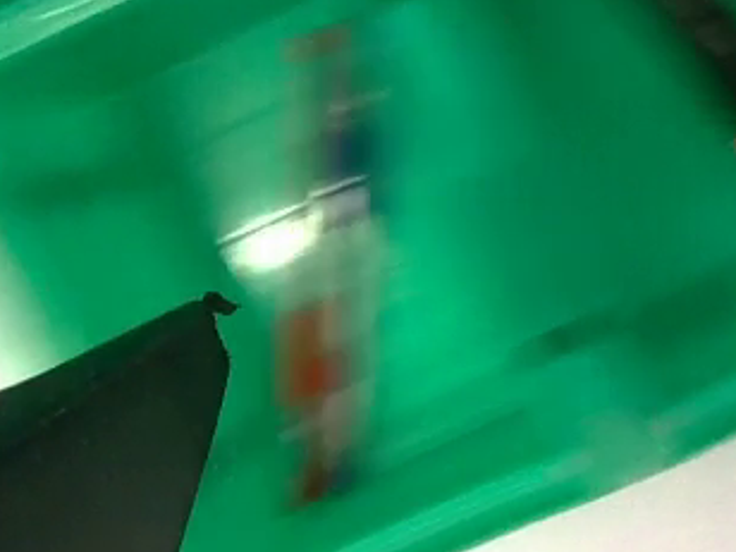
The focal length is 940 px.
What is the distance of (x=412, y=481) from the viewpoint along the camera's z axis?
0.287 metres

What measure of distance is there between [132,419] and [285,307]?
18.3 centimetres

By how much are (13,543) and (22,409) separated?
15 millimetres

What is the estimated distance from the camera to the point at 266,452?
0.310 m

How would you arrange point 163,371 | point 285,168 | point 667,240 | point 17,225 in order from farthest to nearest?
point 285,168
point 667,240
point 17,225
point 163,371

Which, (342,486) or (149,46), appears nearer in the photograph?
(149,46)

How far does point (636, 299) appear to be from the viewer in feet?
0.930

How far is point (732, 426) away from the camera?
0.245m

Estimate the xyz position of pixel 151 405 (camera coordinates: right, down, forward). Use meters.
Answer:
(-0.027, 0.016, 0.129)

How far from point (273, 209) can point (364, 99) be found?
0.149 ft

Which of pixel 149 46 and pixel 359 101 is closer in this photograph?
pixel 149 46

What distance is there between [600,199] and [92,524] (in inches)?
8.01

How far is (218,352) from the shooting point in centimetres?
15.6

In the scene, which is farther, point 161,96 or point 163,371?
point 161,96

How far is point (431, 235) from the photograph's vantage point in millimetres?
294

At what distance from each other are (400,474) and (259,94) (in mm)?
126

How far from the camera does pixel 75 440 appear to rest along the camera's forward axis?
0.110 meters

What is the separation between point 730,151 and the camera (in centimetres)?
27.2

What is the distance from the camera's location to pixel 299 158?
0.300 m

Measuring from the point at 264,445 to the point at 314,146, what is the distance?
9.6 centimetres

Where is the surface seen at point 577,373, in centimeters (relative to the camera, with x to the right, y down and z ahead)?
(5.2, 2.5, 23.2)

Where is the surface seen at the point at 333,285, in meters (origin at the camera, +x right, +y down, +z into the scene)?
(-0.010, 0.003, 0.302)

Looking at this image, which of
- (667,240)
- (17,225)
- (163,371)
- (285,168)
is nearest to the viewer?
(163,371)
